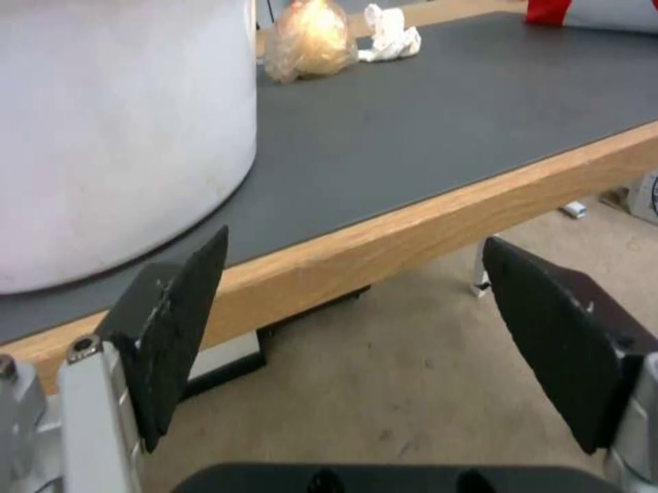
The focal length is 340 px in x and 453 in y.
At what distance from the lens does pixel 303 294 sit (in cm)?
17.1

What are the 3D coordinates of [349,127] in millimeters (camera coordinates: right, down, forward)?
(18, -73, 267)

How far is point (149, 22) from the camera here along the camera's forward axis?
0.408ft

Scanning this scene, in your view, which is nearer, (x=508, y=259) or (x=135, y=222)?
(x=508, y=259)

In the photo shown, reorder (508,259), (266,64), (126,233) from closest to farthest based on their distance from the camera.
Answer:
(508,259) < (126,233) < (266,64)

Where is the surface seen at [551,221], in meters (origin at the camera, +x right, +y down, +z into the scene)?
(1.020, -0.094, 1.506)

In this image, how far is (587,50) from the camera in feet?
1.23

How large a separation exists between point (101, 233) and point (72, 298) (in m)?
0.03

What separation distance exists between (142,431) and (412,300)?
4.010ft

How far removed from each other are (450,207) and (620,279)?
148.3cm

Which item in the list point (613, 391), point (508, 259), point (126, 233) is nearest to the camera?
point (613, 391)

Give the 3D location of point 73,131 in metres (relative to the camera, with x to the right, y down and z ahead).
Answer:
(-0.095, -0.033, 0.124)

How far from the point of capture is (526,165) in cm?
21.0

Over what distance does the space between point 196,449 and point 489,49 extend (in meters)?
0.99

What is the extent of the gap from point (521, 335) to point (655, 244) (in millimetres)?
1804

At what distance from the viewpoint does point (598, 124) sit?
0.24m

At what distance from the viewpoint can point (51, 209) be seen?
5.27 inches

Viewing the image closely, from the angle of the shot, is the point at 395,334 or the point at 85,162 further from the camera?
the point at 395,334

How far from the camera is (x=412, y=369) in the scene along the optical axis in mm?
1045

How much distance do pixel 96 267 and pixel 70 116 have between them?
0.183 feet

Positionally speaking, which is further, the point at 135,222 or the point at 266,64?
the point at 266,64

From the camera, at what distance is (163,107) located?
141 millimetres

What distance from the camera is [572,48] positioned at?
0.38 meters
